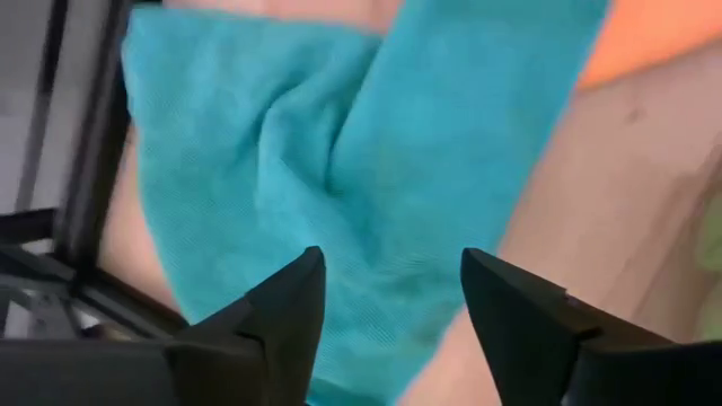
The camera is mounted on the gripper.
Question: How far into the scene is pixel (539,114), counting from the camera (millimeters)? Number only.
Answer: 157

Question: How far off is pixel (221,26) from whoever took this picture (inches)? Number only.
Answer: 7.4

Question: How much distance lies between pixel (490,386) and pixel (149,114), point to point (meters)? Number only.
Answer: 0.237

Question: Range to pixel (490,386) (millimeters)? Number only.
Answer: 204

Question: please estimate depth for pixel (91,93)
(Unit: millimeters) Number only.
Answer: 217

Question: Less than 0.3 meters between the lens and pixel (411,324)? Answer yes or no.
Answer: yes

